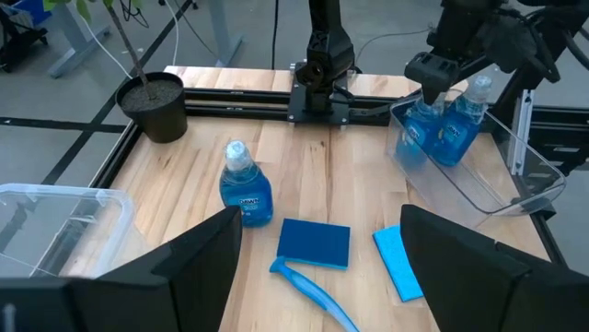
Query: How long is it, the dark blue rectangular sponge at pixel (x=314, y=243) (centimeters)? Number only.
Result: 10.3
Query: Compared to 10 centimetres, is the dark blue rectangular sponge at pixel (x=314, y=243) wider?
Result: No
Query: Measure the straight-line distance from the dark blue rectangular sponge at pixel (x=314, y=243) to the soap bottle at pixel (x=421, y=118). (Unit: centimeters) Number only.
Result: 26.4
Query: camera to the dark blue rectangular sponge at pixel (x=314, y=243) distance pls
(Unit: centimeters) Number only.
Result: 44.5
